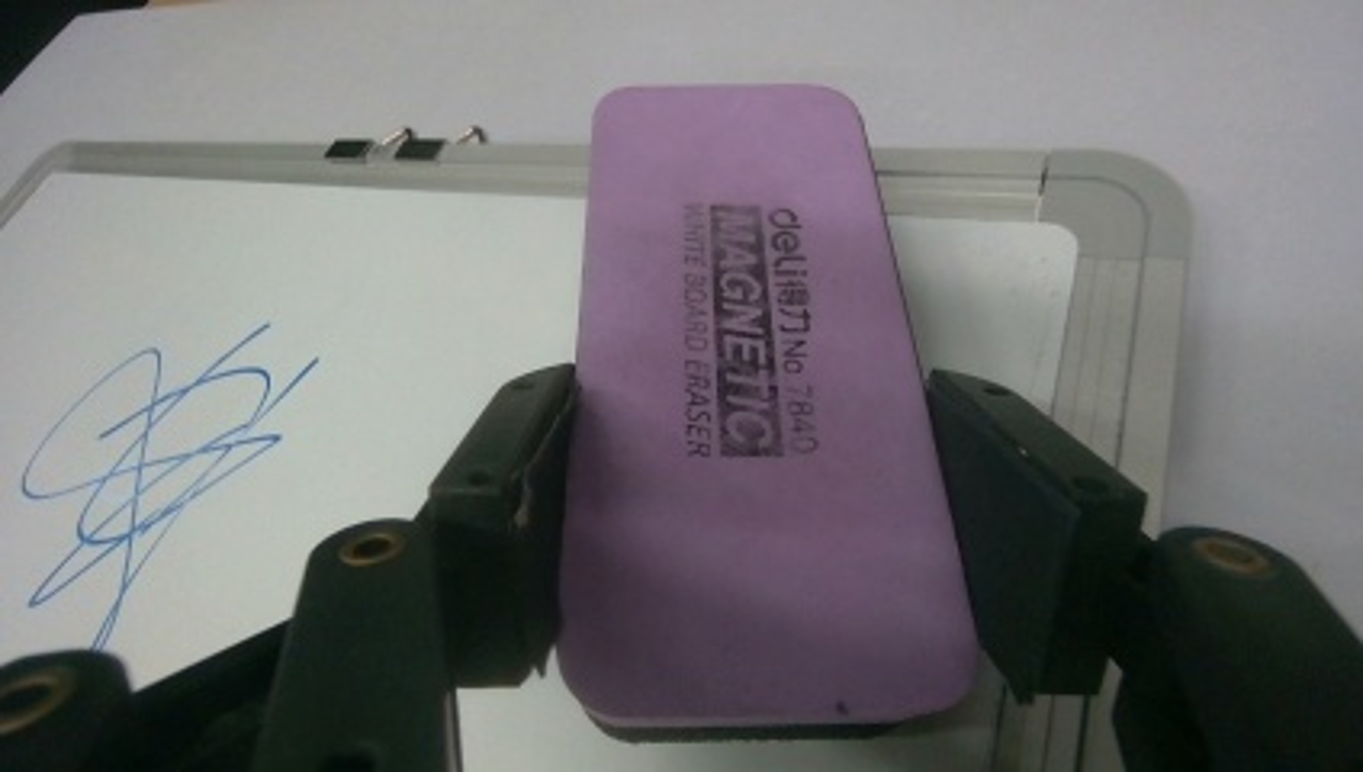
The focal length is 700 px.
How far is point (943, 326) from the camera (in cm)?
13.4
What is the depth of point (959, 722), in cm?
10.4
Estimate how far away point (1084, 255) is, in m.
0.129
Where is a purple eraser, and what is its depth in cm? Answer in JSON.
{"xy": [763, 587], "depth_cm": 8.2}
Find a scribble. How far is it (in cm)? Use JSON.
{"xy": [133, 496], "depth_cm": 19.3}
